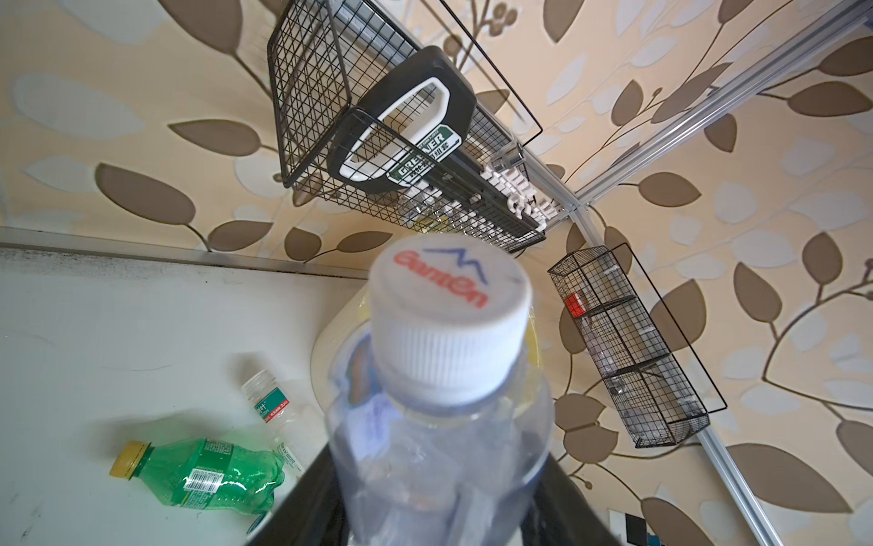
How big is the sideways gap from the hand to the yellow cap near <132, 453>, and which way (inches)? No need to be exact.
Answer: left by 12 inches
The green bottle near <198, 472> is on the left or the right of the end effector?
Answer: left
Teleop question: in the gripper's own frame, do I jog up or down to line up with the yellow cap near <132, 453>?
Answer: down
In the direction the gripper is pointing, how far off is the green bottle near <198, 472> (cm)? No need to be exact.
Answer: 14 centimeters
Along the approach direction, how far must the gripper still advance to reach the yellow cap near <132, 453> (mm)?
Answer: 138 millimeters
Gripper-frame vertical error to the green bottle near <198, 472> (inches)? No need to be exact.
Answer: down by 9 inches
